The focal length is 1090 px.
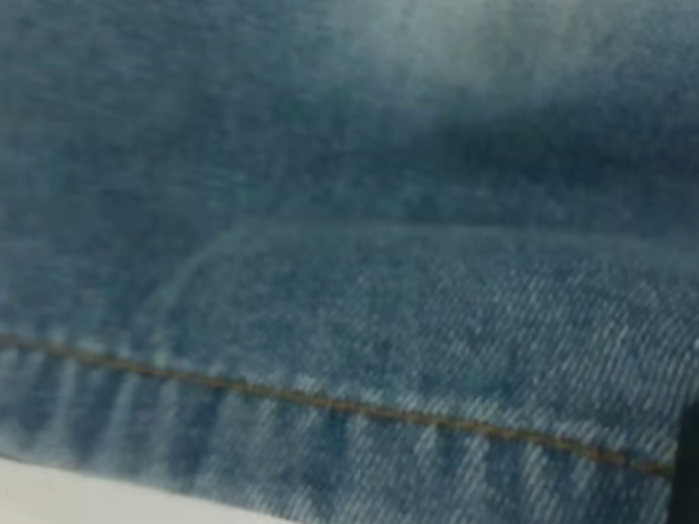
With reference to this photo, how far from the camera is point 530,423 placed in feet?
0.40

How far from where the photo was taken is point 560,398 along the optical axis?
121mm

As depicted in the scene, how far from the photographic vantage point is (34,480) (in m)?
0.24

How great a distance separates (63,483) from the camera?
0.24 m

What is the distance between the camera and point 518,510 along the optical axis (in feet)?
0.40

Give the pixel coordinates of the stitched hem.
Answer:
(236, 389)

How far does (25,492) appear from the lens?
0.785ft

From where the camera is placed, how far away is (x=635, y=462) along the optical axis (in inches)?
4.47
